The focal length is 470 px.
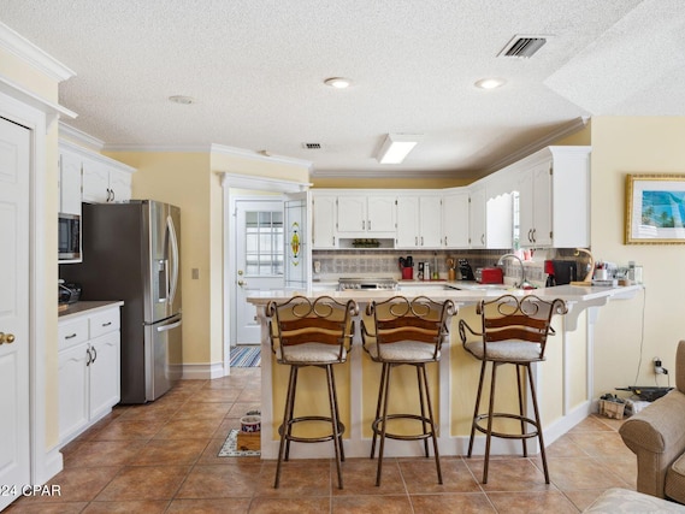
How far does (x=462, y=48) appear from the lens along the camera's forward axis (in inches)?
105

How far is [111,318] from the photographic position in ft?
13.1

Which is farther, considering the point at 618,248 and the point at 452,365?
the point at 618,248

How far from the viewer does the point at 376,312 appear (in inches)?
112

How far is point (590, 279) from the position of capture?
12.0ft

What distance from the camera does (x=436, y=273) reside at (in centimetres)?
693

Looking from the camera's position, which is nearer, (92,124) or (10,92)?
(10,92)

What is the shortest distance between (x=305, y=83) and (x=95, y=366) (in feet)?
8.71

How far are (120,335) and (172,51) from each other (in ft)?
8.45

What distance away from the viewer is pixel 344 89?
11.1 feet

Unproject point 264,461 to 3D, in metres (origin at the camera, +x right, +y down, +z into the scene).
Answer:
(-0.50, 1.31, 3.04)

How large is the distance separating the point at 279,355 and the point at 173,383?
8.13 feet

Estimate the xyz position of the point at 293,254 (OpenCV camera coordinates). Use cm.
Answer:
(-61, -3, 589)

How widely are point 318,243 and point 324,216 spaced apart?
0.39 m

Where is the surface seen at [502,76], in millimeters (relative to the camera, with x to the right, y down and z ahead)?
(1057, -1191, 3091)

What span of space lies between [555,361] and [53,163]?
3.59 m

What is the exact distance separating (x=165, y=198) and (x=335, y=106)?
2.36 m

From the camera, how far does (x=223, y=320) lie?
5.22 meters

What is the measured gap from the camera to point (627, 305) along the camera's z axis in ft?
12.8

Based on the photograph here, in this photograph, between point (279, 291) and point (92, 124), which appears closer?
point (279, 291)

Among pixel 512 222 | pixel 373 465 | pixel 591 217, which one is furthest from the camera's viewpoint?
pixel 512 222

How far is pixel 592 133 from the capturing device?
12.7 ft

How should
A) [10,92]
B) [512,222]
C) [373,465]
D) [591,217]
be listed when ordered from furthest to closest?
[512,222] > [591,217] > [373,465] > [10,92]
